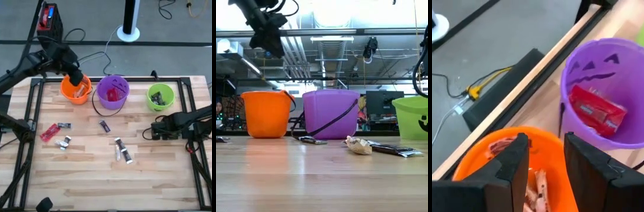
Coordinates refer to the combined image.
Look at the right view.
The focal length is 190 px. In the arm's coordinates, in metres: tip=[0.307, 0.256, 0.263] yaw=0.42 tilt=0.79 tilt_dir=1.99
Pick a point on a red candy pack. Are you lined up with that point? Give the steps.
Red candy pack: pixel (597, 110)
Where the gripper would land, going straight down: (536, 178)
Error right in the picture: about 0.122 m
Error up in the picture: about 0.127 m
Picture right, in the arm's axes = (cos(yaw), sin(yaw)) = (cos(0.42), sin(0.42)) = (0.913, 0.408)
Picture up, in the arm's axes = (-sin(yaw), cos(yaw)) = (-0.408, 0.913)
Move = error right * picture right + error up * picture up = 0.122 * (0.913, 0.408) + 0.127 * (-0.408, 0.913) = (0.060, 0.166) m
Goal = tip + move = (0.307, 0.256) + (0.060, 0.166) = (0.367, 0.422) m
Distance to move = sqrt(0.060^2 + 0.166^2) = 0.177 m
Lined up (within 0.02 m)? 0.177 >= 0.02, so no
